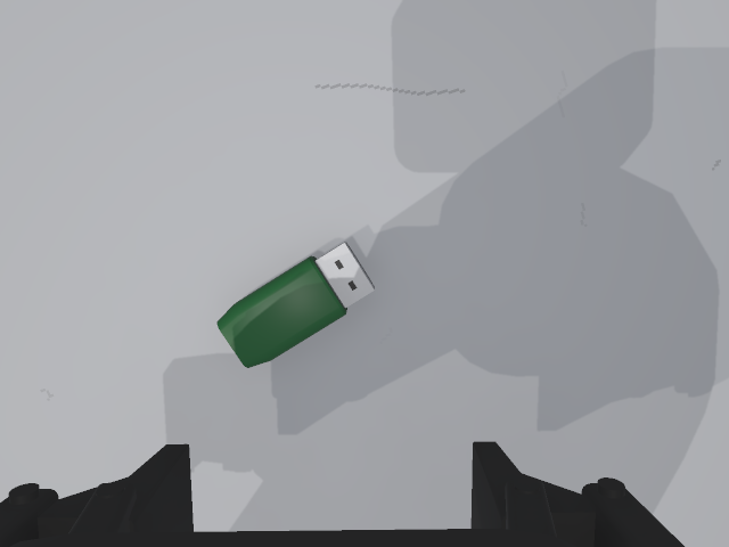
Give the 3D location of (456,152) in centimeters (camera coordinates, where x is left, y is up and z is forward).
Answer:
(-2.4, 3.1, 13.8)

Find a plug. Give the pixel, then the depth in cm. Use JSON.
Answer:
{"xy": [294, 305], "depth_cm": 13.4}

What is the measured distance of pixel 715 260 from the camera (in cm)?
14.0

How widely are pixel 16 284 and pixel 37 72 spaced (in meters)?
0.05

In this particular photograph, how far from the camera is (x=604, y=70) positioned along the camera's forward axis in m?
0.13

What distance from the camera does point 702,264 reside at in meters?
0.14

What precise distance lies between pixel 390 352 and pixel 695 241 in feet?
0.28

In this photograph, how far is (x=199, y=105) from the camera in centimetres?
13.7

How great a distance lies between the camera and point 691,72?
13.4 centimetres

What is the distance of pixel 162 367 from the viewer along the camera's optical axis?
146mm

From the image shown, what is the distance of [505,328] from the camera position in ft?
0.47

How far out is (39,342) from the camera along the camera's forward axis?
146mm

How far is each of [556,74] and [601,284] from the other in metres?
0.06

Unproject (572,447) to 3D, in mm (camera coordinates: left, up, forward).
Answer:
(-57, -48, 147)

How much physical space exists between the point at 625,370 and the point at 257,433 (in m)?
0.10
